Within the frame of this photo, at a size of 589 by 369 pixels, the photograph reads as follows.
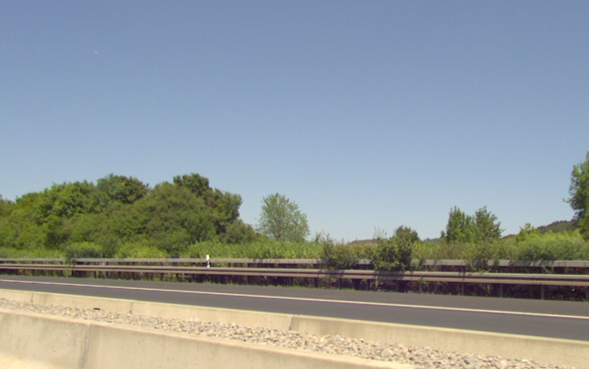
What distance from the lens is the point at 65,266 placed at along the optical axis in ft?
135

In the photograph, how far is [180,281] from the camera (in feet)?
101

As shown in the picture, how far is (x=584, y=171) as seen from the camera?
48.5 metres

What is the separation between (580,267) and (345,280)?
966 centimetres

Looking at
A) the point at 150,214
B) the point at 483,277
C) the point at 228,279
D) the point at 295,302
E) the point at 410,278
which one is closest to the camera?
the point at 295,302

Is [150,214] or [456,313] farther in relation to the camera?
[150,214]

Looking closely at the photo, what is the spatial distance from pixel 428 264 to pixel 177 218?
59.4m

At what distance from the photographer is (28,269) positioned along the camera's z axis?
135 ft

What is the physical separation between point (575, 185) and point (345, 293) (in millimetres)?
35768

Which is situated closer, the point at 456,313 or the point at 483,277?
the point at 456,313

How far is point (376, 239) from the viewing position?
72.4ft

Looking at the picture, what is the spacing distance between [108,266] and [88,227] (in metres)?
47.9

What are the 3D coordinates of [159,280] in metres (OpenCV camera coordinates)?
(-6.99, 4.89, 31.68)

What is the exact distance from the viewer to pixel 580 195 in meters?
48.5

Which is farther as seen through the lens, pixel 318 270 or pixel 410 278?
pixel 318 270

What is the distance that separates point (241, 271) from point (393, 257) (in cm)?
815

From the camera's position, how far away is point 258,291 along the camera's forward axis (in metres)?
22.6

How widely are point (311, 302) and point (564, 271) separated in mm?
8653

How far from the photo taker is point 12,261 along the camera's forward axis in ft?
142

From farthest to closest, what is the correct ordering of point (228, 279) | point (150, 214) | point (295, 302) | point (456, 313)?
point (150, 214) → point (228, 279) → point (295, 302) → point (456, 313)

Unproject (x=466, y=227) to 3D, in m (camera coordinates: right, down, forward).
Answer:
(13.99, 3.43, 48.61)

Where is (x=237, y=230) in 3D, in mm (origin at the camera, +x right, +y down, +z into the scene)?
(-7217, 5745, 77829)

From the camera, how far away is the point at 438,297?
18.6 metres
